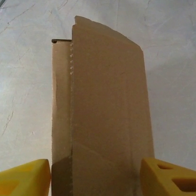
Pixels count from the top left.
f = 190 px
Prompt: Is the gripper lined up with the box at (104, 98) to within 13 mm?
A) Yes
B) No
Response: B) No

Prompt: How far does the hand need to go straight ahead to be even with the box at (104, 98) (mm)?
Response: 21 mm.

